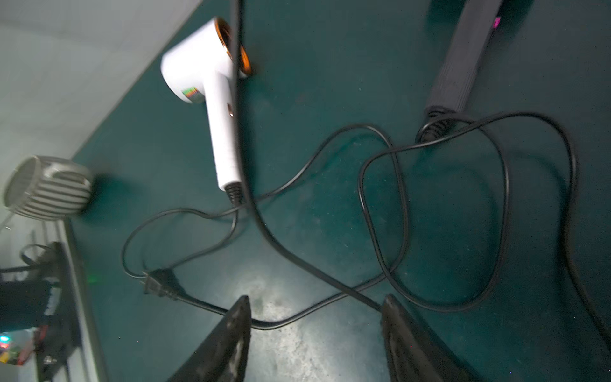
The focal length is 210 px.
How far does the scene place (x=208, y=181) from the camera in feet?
1.05

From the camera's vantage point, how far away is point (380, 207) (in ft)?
0.74

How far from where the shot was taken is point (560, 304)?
0.16 m

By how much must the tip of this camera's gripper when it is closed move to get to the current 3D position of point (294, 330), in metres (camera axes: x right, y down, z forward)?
(-0.020, 0.086, 0.121)

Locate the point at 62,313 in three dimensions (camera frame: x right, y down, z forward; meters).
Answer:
(-0.374, 0.177, 0.321)

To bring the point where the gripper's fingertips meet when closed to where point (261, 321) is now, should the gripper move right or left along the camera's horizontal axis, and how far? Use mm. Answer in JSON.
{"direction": "left", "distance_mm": 56}

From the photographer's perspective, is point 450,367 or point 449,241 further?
point 449,241

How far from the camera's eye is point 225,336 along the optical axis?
7.4 centimetres

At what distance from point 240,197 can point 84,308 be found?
0.30m

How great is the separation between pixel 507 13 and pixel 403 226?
25.7 cm

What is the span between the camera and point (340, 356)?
0.20m

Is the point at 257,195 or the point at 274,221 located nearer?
the point at 274,221

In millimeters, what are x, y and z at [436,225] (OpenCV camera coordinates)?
(116, 35, 202)

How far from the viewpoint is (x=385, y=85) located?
0.877ft

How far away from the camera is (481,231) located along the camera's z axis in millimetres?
189

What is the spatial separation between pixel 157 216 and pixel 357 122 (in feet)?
1.08

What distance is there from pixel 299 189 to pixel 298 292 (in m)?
0.11

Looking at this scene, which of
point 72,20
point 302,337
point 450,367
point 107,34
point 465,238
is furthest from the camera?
point 107,34

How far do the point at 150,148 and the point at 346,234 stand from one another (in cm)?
39.9

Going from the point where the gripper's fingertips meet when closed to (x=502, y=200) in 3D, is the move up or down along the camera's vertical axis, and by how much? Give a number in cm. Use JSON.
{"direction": "up", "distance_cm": 3.9}

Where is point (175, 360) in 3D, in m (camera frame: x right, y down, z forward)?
(-0.161, 0.191, 0.251)

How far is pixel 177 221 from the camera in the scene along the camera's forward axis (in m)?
0.32

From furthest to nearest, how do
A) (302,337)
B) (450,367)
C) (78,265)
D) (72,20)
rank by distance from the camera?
(72,20), (78,265), (302,337), (450,367)

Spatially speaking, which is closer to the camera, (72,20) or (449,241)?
(449,241)

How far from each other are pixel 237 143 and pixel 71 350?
1.188 feet

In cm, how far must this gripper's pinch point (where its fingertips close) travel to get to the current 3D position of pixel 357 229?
13.8

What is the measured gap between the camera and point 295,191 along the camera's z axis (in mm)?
265
